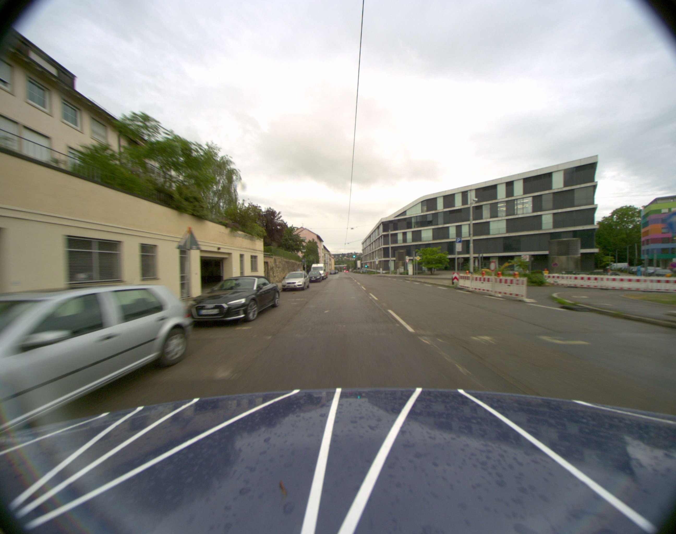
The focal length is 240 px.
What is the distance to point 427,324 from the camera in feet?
26.7

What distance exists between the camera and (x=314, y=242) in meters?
72.9

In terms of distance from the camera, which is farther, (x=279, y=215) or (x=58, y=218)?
(x=279, y=215)

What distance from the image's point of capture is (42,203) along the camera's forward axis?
605 centimetres

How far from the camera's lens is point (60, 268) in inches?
253

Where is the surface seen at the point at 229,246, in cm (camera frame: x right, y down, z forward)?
(-739, -158, 1592)

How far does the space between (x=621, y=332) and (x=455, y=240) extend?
51.1 m

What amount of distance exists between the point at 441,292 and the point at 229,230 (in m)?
17.3

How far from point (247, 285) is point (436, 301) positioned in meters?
10.5

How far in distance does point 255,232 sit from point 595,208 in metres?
52.3

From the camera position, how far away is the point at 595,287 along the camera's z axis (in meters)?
20.2

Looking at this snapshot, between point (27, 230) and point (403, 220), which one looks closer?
point (27, 230)

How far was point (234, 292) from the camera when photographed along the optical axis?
9238 millimetres

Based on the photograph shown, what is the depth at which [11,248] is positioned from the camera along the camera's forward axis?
5476 mm

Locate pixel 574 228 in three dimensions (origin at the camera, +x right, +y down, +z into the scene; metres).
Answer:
(39.88, -6.96, 40.31)

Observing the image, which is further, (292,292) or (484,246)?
(484,246)

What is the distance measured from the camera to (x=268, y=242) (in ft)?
94.8

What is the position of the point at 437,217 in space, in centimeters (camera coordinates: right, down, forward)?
(2348, -1248, 5679)

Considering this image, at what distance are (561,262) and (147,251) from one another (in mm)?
46700

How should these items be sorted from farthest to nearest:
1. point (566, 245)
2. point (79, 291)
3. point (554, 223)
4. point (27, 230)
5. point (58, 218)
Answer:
point (554, 223) → point (566, 245) → point (79, 291) → point (58, 218) → point (27, 230)

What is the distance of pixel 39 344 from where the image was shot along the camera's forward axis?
10.6 ft

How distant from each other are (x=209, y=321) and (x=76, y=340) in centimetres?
352

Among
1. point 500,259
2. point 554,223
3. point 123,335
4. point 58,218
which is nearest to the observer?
point 123,335
